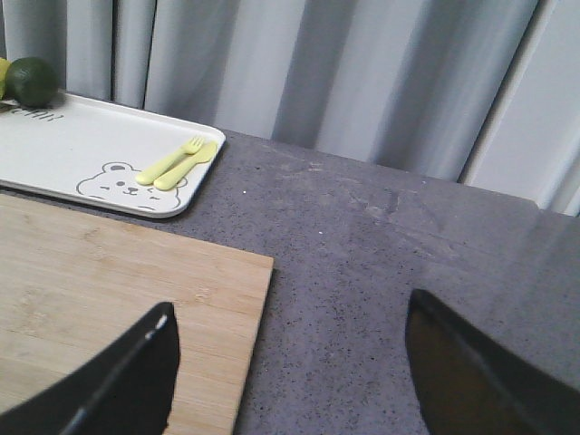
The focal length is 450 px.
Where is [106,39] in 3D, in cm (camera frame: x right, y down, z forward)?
(-28.3, -26.2, 70.4)

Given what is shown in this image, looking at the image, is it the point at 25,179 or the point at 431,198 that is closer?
the point at 25,179

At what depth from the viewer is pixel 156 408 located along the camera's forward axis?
0.309 feet

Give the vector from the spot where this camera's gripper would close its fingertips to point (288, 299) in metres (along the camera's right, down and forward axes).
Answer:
(-0.002, 0.055, 0.302)

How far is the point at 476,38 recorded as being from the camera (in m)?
0.643

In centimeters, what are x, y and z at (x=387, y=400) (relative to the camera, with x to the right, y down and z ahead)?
(7.7, 14.9, 34.6)

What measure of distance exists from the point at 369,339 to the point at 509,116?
1.488 ft

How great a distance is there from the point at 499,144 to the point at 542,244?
16.9 centimetres

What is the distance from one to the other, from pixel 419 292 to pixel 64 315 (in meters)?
0.302

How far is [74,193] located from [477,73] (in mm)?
568

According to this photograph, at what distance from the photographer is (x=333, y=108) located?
0.724 meters

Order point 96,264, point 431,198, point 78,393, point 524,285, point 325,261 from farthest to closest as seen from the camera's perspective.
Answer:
point 431,198 → point 524,285 → point 325,261 → point 96,264 → point 78,393

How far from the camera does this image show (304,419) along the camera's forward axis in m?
0.318

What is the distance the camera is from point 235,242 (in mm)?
477

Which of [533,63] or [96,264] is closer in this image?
[96,264]

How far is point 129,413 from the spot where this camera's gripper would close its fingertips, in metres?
0.048

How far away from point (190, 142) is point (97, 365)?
58.3 centimetres

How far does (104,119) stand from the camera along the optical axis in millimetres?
663

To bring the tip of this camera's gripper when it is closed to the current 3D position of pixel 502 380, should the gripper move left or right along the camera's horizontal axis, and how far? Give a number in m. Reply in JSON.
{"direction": "right", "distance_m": 0.032}

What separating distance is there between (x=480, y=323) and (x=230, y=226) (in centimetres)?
27.8

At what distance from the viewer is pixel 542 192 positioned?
717mm

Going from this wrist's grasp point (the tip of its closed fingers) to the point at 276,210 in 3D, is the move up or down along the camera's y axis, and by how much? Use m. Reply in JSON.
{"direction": "up", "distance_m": 0.027}

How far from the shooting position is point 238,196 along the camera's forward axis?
562mm

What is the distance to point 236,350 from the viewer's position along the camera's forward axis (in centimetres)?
33.7

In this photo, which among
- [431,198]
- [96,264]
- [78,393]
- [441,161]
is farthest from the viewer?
[441,161]

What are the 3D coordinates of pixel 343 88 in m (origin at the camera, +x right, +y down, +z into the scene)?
(0.090, -0.188, 0.706)
